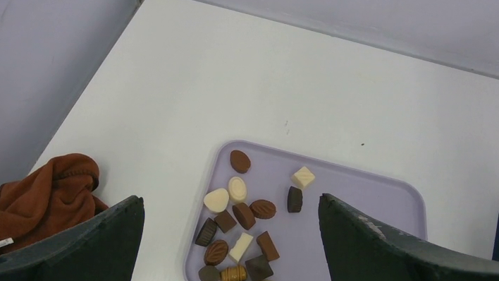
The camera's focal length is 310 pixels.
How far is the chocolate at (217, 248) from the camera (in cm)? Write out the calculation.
True span ≈ 3.2 cm
Opposite edges: (210, 264), (222, 240)
Span in the image = √((222 - 210)² + (264 - 240)²) = 27 px
Distance from the camera = focal length · true span / span in the image = 310 · 3.2 / 27 = 36.7 cm
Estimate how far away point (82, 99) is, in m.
0.476
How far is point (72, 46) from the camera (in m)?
0.485
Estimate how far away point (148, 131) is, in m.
0.459
